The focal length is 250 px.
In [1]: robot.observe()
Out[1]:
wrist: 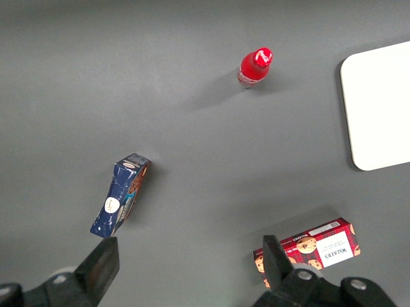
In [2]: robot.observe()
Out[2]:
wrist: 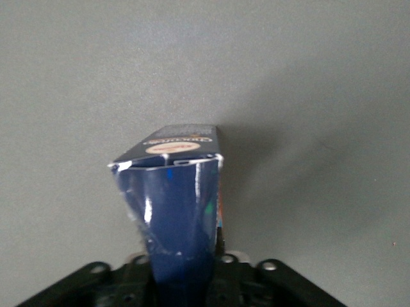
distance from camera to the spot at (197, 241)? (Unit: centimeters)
9.1
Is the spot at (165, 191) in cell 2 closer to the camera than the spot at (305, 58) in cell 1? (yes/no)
yes
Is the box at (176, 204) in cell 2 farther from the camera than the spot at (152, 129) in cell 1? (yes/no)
no
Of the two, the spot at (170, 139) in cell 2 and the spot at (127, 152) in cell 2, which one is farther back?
spot at (170, 139) in cell 2
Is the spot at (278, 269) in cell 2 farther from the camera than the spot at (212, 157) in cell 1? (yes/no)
no
